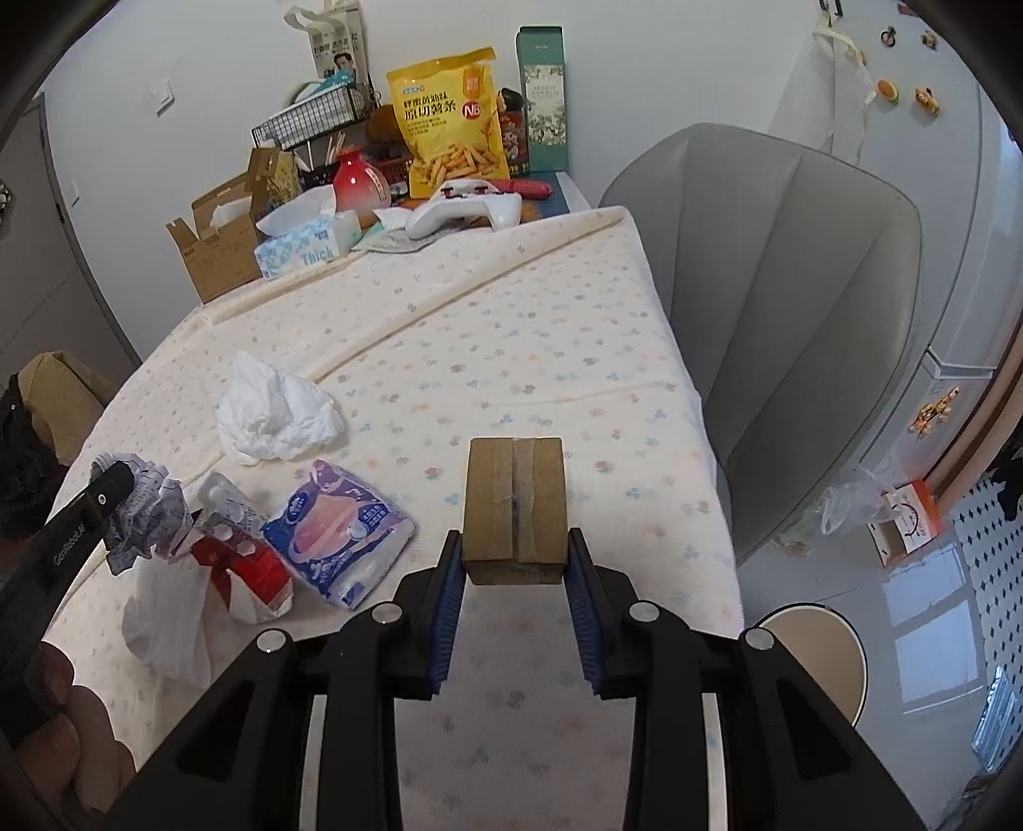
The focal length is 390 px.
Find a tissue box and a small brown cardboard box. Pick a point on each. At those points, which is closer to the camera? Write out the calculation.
Tissue box: at (321, 240), depth: about 41.9 cm
Small brown cardboard box: at (516, 514), depth: about 11.6 cm
Comparison: 11.6 < 41.9
Answer: small brown cardboard box
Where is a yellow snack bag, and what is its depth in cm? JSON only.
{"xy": [467, 133], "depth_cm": 53.5}
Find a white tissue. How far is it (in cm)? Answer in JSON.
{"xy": [272, 413], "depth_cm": 20.1}
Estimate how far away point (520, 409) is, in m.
0.23
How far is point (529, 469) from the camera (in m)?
0.12
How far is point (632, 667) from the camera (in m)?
0.07
